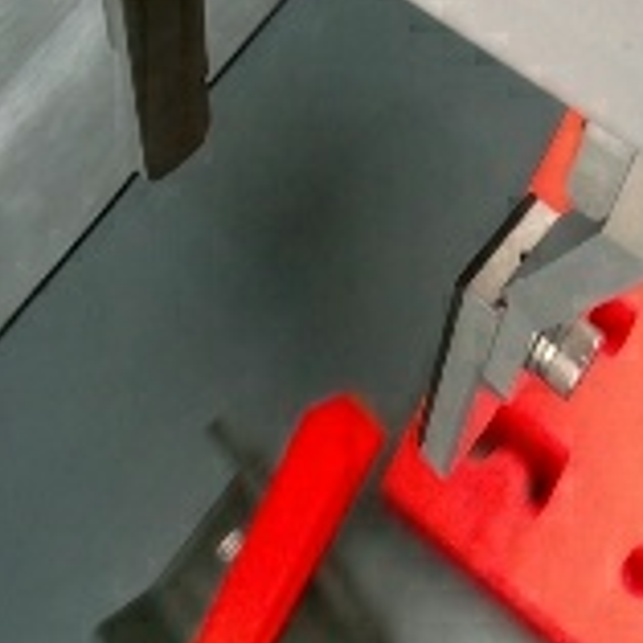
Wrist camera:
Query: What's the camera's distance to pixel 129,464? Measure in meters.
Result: 0.377 m from the camera.
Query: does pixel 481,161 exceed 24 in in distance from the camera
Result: Nope
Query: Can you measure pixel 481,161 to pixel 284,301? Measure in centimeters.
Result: Roughly 13.8 cm.
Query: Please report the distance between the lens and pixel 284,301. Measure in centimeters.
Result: I'd estimate 39.7 cm.
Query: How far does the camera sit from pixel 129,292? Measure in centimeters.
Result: Roughly 41.1 cm from the viewpoint.
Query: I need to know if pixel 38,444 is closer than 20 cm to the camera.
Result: Nope
